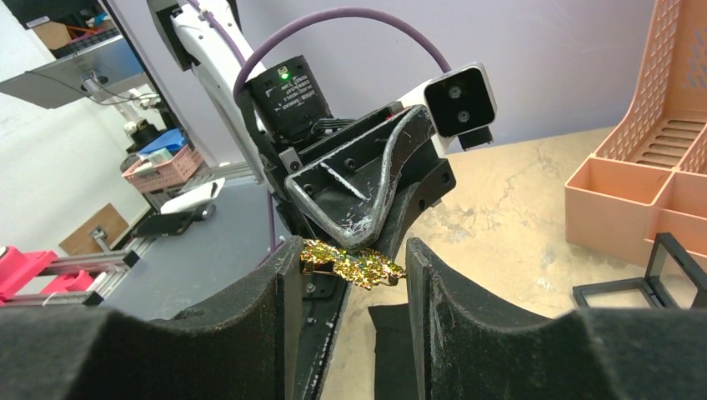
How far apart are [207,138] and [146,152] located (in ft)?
1.040

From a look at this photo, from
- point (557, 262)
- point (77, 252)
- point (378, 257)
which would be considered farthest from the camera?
point (77, 252)

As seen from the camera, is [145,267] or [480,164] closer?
[480,164]

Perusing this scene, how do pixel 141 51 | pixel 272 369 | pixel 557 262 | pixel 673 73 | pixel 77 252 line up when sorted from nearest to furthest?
pixel 272 369
pixel 557 262
pixel 673 73
pixel 141 51
pixel 77 252

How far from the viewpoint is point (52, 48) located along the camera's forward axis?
2504mm

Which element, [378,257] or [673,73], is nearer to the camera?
[378,257]

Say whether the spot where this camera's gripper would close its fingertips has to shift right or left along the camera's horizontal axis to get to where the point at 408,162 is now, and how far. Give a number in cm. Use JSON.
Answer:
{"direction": "right", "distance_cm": 3.3}

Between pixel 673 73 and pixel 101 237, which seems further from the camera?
pixel 101 237

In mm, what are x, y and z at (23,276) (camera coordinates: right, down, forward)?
(-716, 149, 762)

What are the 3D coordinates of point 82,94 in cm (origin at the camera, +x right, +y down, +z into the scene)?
(-87.7, -35.1, 112.7)

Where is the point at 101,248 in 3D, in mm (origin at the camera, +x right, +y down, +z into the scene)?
(-1944, 320, 2690)

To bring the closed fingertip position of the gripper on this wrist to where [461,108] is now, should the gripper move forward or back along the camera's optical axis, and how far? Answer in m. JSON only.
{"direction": "forward", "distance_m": 0.102}

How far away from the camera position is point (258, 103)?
0.906 feet

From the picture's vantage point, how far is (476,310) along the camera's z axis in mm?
73

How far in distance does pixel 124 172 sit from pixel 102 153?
2.042 metres

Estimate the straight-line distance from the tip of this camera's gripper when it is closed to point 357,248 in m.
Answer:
0.002

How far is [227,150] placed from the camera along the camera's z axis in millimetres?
1080

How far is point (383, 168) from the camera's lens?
191mm

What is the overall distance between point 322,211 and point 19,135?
10.208 ft

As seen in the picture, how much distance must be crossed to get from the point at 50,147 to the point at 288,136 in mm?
3061

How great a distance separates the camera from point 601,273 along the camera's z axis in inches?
15.83

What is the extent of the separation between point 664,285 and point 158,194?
4.274 ft

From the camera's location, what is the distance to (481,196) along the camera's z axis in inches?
22.61

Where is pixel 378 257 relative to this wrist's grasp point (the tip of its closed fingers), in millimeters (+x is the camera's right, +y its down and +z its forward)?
(10, 7, 5)

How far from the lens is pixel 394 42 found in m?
0.632

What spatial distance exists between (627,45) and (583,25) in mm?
77

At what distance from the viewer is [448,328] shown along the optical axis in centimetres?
7.3
